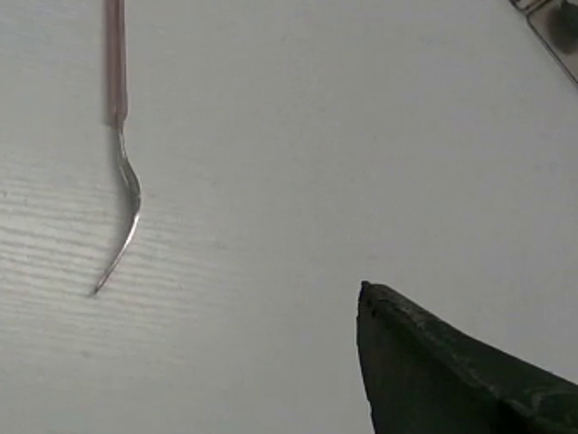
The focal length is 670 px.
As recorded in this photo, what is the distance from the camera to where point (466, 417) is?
9.2 cm

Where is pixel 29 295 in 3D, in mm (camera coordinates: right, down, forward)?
(-131, 40, 326)

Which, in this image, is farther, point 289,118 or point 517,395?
point 289,118

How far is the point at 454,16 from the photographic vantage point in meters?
0.525

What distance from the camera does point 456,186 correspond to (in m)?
0.477

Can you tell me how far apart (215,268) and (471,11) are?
0.303 m

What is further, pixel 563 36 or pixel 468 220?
pixel 563 36

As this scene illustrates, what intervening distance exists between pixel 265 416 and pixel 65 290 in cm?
12.8

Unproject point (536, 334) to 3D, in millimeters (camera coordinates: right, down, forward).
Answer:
(163, 79, 473)

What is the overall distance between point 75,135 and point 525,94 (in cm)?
34.8

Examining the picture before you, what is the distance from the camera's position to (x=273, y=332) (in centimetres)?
38.3

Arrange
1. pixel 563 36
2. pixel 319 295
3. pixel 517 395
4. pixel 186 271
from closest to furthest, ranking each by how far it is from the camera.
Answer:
pixel 517 395
pixel 186 271
pixel 319 295
pixel 563 36

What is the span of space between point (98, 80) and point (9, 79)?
50 mm

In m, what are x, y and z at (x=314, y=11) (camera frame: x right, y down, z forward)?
(0.016, -0.141, 0.463)

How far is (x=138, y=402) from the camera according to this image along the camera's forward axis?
0.337 metres

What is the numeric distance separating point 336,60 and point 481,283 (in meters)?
0.177

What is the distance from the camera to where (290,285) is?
1.303 ft

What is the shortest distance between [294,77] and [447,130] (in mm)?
121

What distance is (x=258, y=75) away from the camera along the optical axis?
16.83 inches

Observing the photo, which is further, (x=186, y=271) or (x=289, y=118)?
(x=289, y=118)

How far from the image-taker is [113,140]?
36.9cm

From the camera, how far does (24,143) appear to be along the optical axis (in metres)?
0.345

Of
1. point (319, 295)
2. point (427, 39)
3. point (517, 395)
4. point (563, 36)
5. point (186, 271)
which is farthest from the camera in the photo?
point (563, 36)
